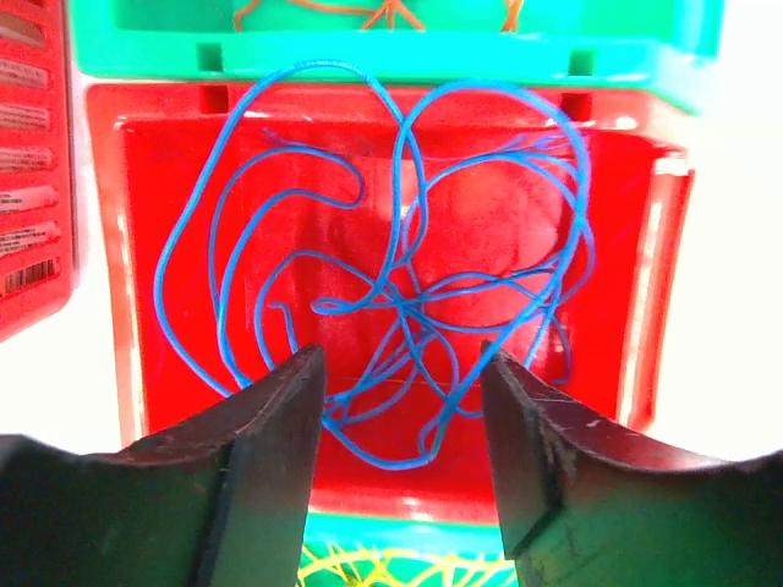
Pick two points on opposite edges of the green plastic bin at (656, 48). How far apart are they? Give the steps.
Physical size ≈ 17.6 cm
Edges: (77, 56), (715, 56)
Size in the image = 715 − 77 = 638 px
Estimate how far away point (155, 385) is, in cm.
14.2
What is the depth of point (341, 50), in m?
0.113
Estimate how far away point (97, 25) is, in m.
0.116
